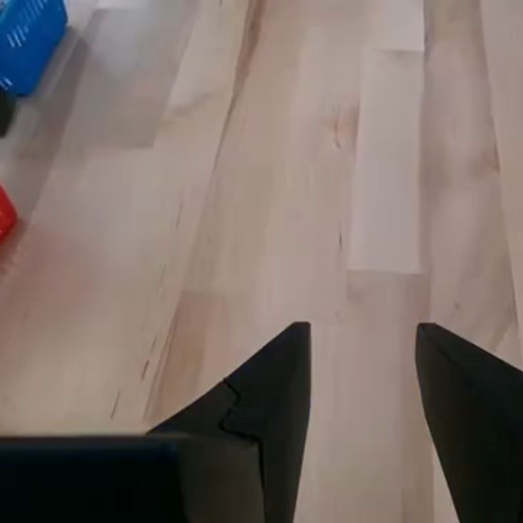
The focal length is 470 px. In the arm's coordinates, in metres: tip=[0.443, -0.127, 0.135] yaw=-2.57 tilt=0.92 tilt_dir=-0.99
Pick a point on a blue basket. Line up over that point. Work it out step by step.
Blue basket: at (7, 55)
Spot straight below the gripper: (352, 461)
Gap right in the image ≈ -0.226 m
Gap up in the image ≈ 0.249 m
Image right, in the arm's axes = (cos(yaw), sin(yaw)) = (cos(-2.57), sin(-2.57)) = (-0.841, -0.541)
Image up, in the arm's axes = (-sin(yaw), cos(yaw)) = (0.541, -0.841)
Move = gap right × image right + gap up × image up = -0.226 × (-0.841, -0.541) + 0.249 × (0.541, -0.841) = (0.325, -0.087) m
Goal = tip + move = (0.443, -0.127) + (0.325, -0.087) = (0.768, -0.214) m
Length of the move = √(0.325² + (-0.087)²) = 0.336 m
Lined up to begin with (within 0.02 m)? 0.336 ≥ 0.02, so no
